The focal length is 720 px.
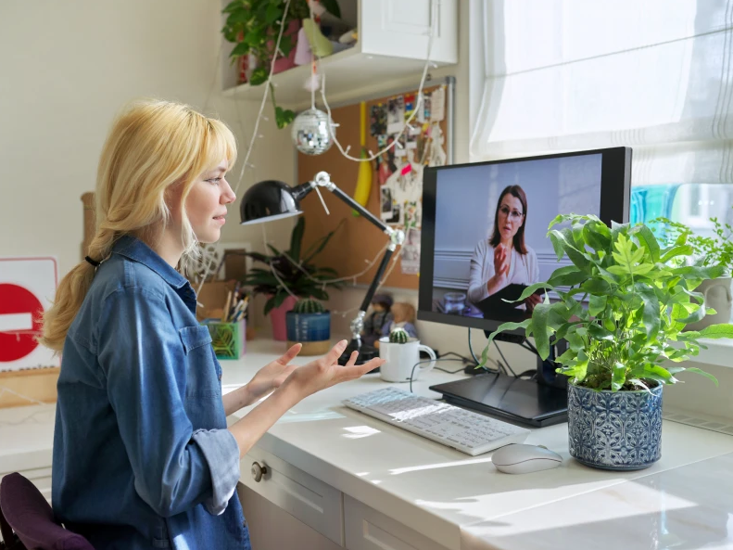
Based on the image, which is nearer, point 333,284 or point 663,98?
point 663,98

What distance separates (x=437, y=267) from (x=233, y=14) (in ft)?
3.60

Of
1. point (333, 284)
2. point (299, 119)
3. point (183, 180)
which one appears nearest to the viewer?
point (183, 180)

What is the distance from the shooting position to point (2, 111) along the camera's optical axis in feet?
6.63

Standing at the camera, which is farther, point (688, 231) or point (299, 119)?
point (299, 119)

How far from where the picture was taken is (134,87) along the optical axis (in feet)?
7.31

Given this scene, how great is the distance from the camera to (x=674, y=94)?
140 centimetres

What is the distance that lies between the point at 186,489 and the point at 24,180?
1506 millimetres

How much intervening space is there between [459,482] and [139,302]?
493 millimetres

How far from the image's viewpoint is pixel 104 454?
963 millimetres

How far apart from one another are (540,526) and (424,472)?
0.23m

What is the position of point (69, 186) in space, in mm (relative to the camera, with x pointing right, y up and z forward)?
(-878, 261, 2135)

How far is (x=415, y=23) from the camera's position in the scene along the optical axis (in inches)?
69.2

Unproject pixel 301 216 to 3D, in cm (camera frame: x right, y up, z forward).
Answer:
(-22, 20, 248)

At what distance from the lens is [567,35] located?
1.60 metres

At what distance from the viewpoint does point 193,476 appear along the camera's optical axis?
0.88 metres

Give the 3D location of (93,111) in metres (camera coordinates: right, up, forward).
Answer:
(-0.82, 0.49, 2.16)

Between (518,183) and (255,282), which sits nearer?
(518,183)

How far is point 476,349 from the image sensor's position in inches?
72.3

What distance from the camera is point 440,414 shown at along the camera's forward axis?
128cm

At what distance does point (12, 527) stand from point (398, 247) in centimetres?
134

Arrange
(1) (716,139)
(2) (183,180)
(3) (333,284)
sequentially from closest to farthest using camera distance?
(2) (183,180), (1) (716,139), (3) (333,284)

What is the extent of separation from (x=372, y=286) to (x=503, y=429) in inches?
28.1
